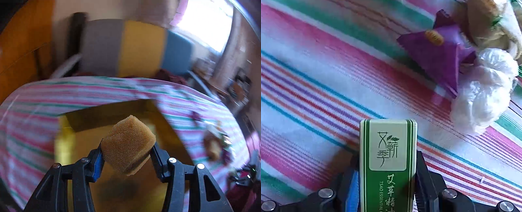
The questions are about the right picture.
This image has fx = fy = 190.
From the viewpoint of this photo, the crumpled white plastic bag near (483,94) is 5.0 inches away.
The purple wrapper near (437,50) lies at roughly 5.0 inches from the camera.
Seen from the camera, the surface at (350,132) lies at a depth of 5.3 inches.
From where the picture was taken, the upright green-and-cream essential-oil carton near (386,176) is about 3.8 inches away.
